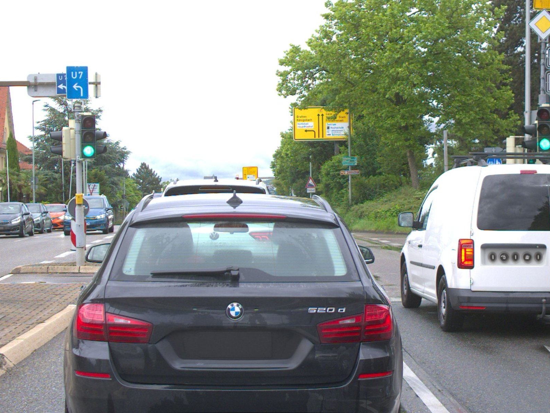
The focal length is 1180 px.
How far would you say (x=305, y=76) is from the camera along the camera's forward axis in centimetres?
5746

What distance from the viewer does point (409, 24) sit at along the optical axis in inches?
2085

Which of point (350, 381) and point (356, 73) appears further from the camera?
point (356, 73)

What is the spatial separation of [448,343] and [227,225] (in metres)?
6.37

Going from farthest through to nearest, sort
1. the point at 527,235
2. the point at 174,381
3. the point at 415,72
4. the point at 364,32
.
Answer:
the point at 364,32 → the point at 415,72 → the point at 527,235 → the point at 174,381

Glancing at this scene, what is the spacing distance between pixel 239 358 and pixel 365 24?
1988 inches

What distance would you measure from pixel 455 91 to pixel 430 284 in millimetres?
40724

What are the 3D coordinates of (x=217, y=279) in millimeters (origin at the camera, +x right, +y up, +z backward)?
(-312, -394, -6417)

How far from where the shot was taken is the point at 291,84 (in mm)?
58884

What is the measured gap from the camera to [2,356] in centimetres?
977

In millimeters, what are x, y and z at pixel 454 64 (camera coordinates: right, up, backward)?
(8075, 6299, -52962)

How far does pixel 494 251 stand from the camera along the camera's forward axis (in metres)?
12.0

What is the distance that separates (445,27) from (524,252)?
135 feet

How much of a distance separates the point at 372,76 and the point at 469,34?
7256 mm

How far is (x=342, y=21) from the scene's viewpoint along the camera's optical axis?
56203 millimetres

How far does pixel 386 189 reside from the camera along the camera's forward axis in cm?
6073

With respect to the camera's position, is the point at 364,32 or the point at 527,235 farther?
the point at 364,32

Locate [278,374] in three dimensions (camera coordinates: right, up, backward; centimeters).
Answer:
(2, -79, -558)

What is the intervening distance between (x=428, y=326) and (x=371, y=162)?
51.7 meters

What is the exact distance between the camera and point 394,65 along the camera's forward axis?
58886mm

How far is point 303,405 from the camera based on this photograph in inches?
216

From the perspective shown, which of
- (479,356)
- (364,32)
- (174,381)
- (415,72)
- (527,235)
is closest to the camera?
(174,381)

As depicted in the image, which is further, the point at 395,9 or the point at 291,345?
the point at 395,9
